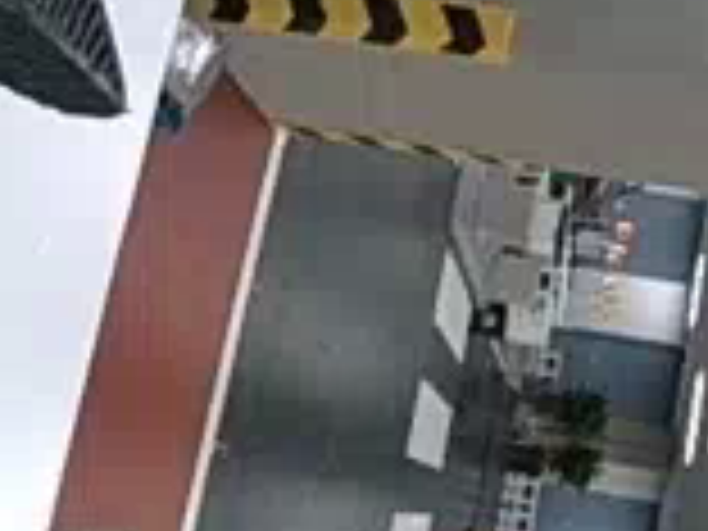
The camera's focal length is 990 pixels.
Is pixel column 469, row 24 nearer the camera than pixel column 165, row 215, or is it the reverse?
pixel column 469, row 24

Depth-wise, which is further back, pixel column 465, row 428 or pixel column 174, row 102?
pixel column 465, row 428

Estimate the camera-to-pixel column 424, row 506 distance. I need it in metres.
7.84

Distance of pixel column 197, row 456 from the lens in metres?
3.21

